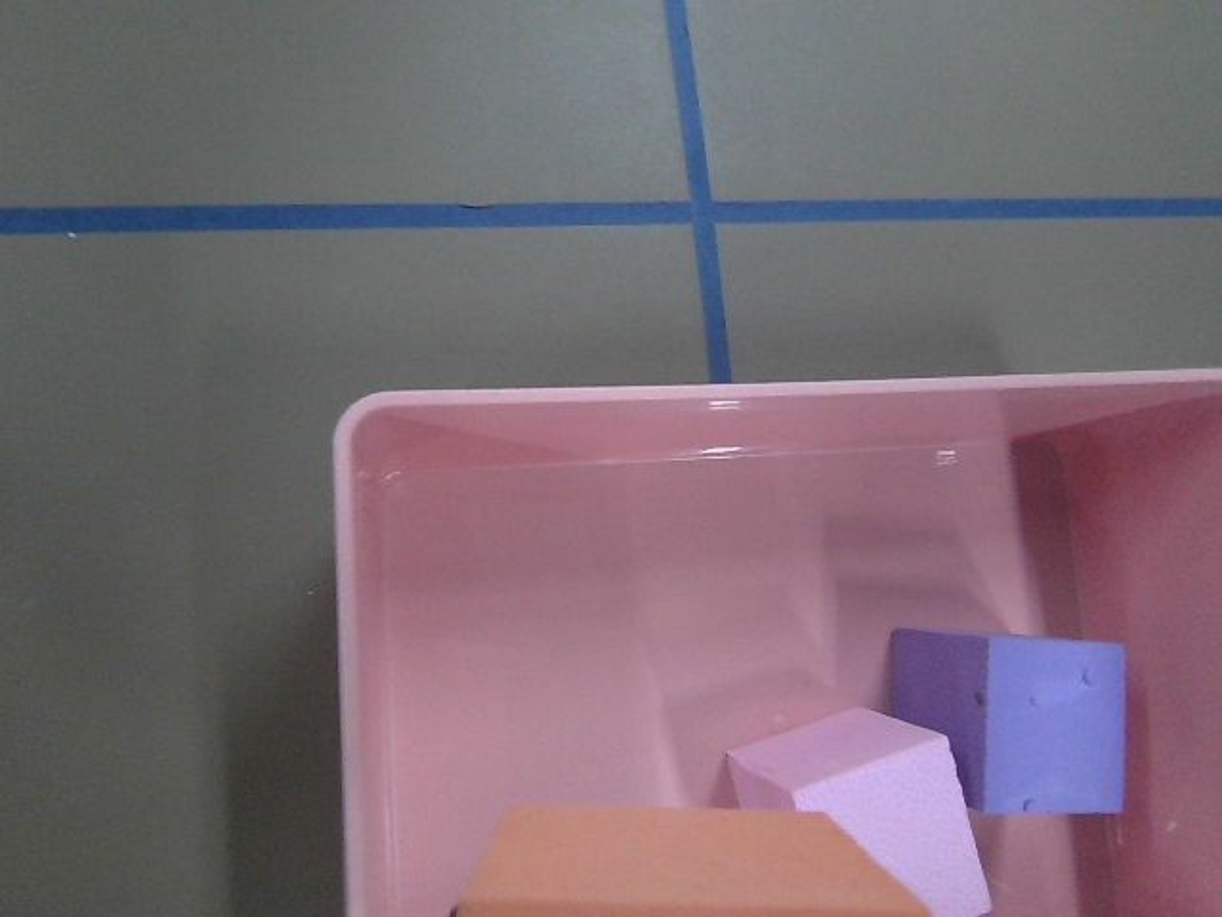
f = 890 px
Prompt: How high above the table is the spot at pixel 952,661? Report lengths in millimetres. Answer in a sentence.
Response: Its height is 49 mm.

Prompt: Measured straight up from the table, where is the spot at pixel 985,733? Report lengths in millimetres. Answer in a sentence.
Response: It's 67 mm up.

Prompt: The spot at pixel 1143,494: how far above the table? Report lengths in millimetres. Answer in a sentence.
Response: It's 45 mm up.

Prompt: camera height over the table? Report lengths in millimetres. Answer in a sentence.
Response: It's 341 mm up.

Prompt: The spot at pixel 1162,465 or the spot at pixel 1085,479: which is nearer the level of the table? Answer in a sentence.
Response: It's the spot at pixel 1085,479.

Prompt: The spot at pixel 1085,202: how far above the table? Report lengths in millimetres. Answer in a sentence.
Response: Its height is 0 mm.

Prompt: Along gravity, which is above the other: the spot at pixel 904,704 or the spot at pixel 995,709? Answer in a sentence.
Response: It's the spot at pixel 995,709.

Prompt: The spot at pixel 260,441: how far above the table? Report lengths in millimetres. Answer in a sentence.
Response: Its height is 0 mm.

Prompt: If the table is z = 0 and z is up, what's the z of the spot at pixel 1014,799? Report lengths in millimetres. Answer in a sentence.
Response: Its height is 67 mm.

